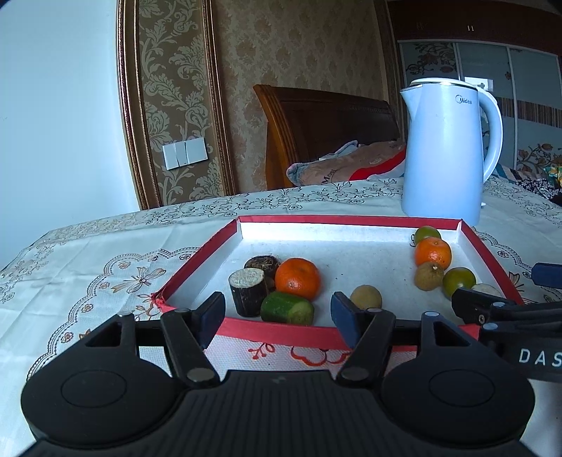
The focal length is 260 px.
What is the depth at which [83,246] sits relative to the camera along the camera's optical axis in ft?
1.406

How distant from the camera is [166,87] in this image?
2.520ft

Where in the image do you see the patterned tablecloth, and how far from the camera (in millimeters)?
(87,281), 308 millimeters

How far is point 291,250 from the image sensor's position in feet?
1.103

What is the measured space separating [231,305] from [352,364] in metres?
0.199

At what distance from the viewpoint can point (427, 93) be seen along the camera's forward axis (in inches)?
12.01

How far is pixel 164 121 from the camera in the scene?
31.60 inches

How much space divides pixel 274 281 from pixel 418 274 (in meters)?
0.144

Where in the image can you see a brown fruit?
(428, 275)

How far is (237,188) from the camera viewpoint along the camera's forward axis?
3.837 ft

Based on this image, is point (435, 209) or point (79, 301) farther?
point (435, 209)

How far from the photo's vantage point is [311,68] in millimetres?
1387

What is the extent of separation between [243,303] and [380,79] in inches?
108.26

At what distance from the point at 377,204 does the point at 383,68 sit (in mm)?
2536

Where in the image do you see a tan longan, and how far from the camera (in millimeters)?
(365, 297), 203 millimeters

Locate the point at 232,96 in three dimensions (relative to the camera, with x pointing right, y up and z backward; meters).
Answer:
(-0.204, 0.607, -1.038)

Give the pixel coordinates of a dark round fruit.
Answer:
(262, 262)

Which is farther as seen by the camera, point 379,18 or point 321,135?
point 379,18

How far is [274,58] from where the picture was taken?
3.818ft

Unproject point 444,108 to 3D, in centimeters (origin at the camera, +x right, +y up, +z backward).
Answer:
(24.5, 18.4, -29.8)

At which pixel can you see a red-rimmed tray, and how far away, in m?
[277, 335], 0.189 m

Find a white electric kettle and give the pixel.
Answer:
[444, 151]

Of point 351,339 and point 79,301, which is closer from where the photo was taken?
point 351,339
